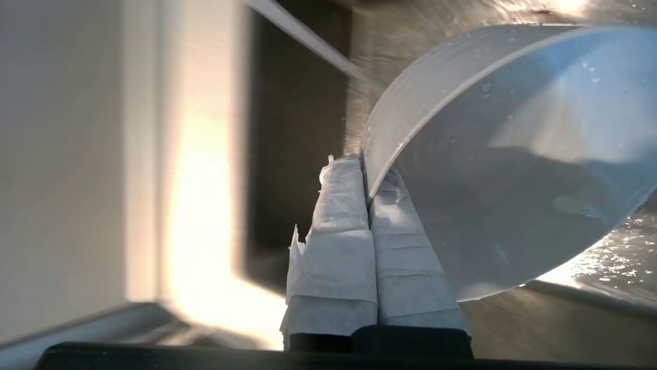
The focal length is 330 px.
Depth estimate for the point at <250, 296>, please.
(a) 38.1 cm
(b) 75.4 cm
(a)
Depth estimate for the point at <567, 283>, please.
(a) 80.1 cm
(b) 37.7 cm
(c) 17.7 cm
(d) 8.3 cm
(b)
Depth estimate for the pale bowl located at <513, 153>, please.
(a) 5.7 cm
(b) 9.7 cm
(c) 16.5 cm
(c)
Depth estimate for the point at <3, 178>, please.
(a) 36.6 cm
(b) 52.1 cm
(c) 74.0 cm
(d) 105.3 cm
(a)
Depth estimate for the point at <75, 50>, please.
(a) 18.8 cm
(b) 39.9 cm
(b)
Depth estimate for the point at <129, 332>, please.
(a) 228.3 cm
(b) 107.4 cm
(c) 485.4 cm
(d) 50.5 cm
(d)
